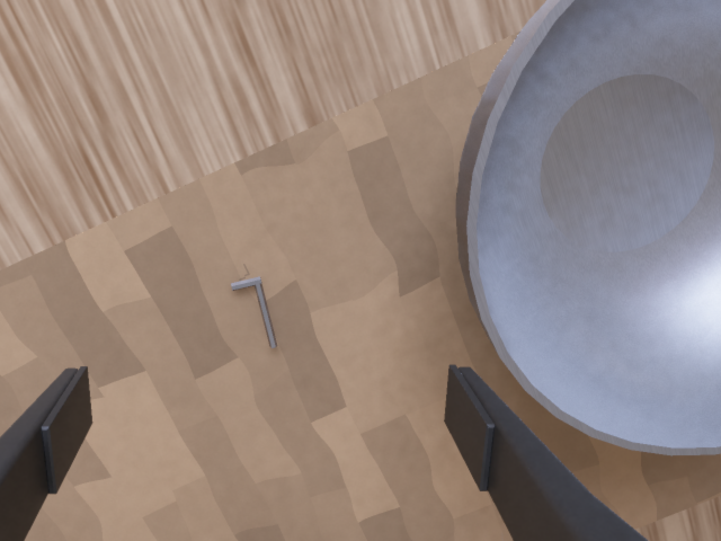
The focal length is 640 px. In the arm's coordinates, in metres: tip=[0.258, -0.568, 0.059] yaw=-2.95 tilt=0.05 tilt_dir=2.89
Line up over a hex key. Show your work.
Hex key: pixel (261, 304)
Spot straight below the gripper: (258, 280)
Error right in the picture ≈ 0.002 m
Error up in the picture ≈ -0.011 m
Picture right, in the arm's axes = (cos(yaw), sin(yaw)) = (cos(-2.95), sin(-2.95)) = (-0.982, -0.190)
Picture up, in the arm's axes = (-sin(yaw), cos(yaw)) = (0.190, -0.982)
Move = error right × picture right + error up × picture up = 0.002 × (-0.982, -0.190) + (-0.011) × (0.190, -0.982) = (-0.004, 0.010) m
New position = tip + move = (0.258, -0.568) + (-0.004, 0.010) = (0.254, -0.558) m
Length of the move = √((-0.004)² + 0.010²) = 0.011 m
Lined up before the move (within 0.02 m)? 0.011 < 0.02, so yes
